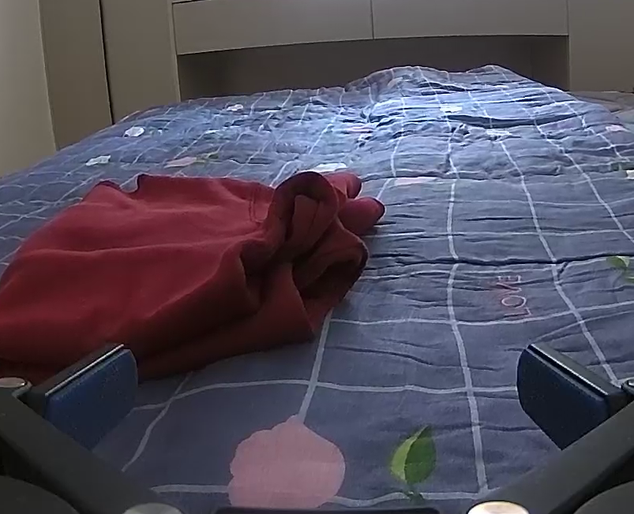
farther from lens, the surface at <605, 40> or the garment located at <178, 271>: surface at <605, 40>
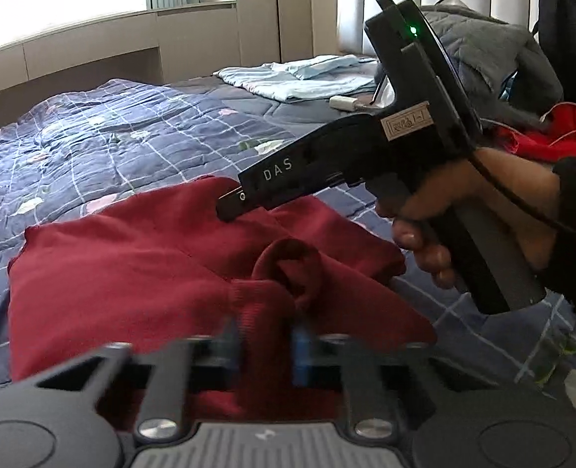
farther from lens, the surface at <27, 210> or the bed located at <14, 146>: bed located at <14, 146>
